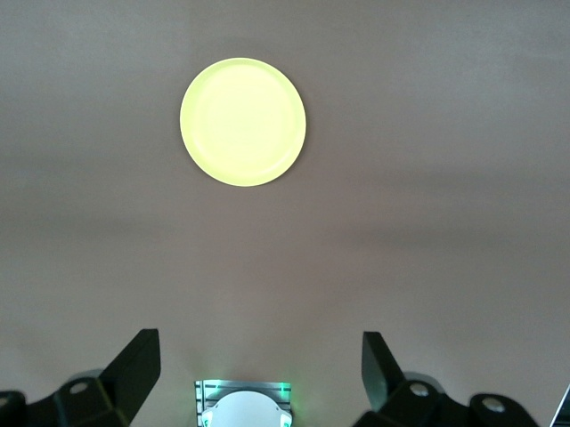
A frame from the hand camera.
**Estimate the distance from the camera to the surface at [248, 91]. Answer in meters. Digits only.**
0.502

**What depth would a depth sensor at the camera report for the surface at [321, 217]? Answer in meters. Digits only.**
0.575

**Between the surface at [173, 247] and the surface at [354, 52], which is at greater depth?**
surface at [173, 247]

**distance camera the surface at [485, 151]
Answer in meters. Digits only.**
0.539

